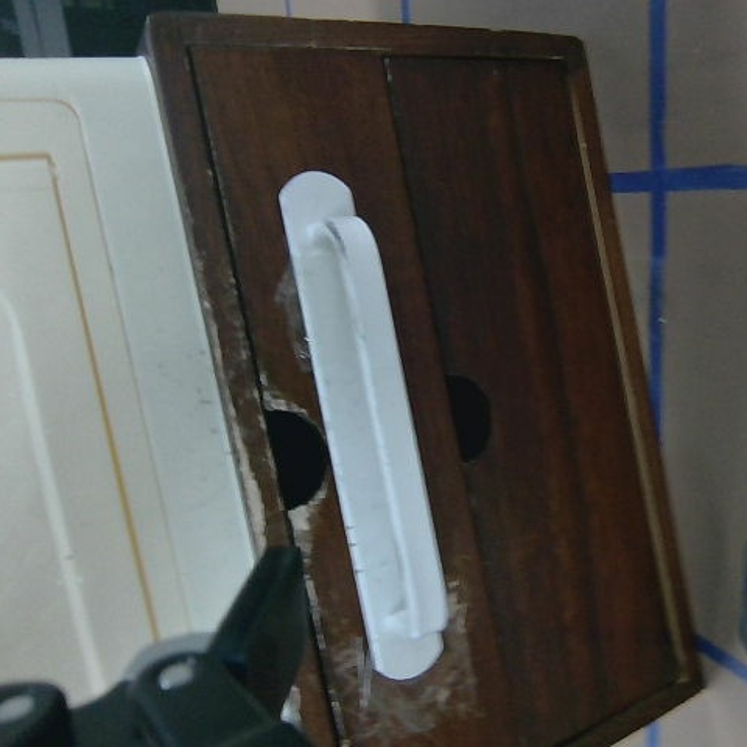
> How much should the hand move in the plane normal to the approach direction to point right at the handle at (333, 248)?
66mm to the left; 59mm up
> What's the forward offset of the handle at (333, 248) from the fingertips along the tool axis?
132mm
